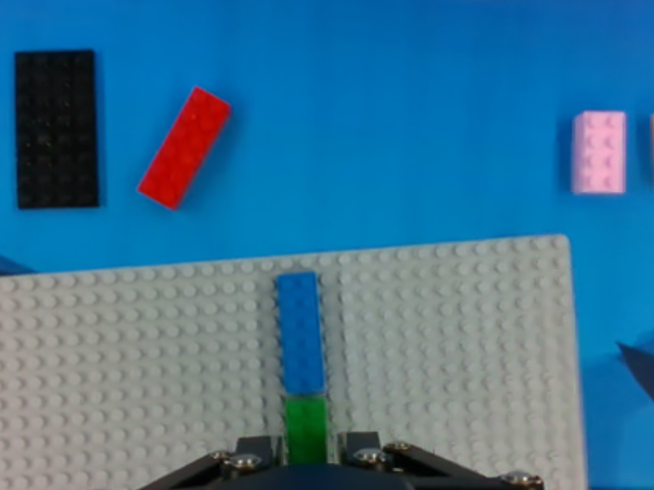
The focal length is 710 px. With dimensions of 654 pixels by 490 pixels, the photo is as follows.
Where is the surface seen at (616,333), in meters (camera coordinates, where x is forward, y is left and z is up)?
(0.294, -0.119, -0.036)

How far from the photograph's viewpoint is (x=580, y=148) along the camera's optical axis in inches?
11.40

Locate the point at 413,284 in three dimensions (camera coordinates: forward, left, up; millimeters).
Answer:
(292, -36, -16)

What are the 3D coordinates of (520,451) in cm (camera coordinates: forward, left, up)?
(29.1, -7.9, -8.4)

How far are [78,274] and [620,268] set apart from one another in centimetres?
22.2

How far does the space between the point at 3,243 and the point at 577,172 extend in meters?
0.235

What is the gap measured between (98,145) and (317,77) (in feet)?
0.310

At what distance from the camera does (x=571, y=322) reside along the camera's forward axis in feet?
0.958

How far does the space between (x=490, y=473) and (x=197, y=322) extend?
0.441 ft

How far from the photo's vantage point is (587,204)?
296 mm

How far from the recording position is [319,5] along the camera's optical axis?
0.297 metres

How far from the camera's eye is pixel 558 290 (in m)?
0.293

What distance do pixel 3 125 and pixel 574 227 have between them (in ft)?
0.781

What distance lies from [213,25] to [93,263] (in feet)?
0.360

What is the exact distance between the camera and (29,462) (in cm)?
28.7

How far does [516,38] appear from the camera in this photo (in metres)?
0.298

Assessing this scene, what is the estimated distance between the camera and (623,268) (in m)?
0.295

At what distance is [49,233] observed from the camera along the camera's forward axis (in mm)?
291
